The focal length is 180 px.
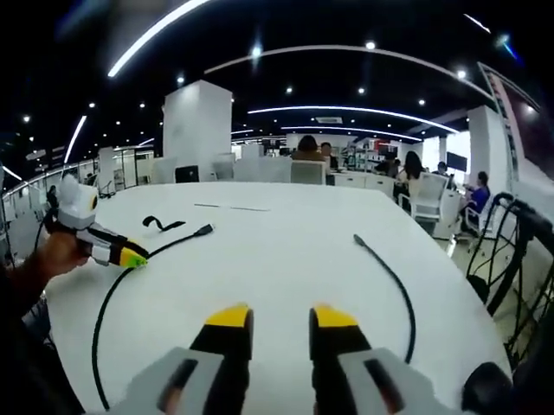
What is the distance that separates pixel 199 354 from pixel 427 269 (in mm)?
318

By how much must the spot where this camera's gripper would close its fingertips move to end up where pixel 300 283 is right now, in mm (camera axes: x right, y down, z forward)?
(16, 26, 91)

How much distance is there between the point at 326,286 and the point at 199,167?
312.2 centimetres

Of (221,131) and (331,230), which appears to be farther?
(221,131)

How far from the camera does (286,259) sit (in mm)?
275

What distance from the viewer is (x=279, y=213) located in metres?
0.502

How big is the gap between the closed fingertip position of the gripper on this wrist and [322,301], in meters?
0.078

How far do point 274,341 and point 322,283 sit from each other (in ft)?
0.344

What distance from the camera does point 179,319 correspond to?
0.487ft

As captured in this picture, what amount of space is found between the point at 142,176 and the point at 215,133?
3.797 m

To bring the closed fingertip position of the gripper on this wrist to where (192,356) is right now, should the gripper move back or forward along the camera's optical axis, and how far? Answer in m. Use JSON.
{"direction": "back", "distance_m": 0.075}

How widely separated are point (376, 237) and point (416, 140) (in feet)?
22.210

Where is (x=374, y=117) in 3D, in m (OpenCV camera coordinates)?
(3.170, -3.407, 4.766)

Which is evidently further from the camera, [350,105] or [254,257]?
[350,105]

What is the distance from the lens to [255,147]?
2.573m

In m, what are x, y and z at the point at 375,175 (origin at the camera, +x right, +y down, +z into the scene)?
(1.286, -0.579, 2.151)

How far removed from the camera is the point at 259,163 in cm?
127.2

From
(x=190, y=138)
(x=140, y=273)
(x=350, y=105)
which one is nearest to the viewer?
(x=140, y=273)

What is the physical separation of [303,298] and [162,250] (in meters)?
0.267

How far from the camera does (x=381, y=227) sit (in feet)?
1.296

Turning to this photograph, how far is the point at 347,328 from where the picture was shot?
7.6 cm

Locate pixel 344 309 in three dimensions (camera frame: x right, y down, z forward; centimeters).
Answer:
(7.1, 9.7, 17.0)

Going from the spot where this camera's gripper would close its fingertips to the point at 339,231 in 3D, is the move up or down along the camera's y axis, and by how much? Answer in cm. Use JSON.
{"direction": "up", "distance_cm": 2.9}

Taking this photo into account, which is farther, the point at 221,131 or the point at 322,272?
the point at 221,131

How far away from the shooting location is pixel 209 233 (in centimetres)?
37.1

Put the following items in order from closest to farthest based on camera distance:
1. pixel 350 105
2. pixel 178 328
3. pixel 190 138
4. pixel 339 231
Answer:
pixel 178 328
pixel 339 231
pixel 190 138
pixel 350 105

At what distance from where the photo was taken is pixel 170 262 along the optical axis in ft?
0.830
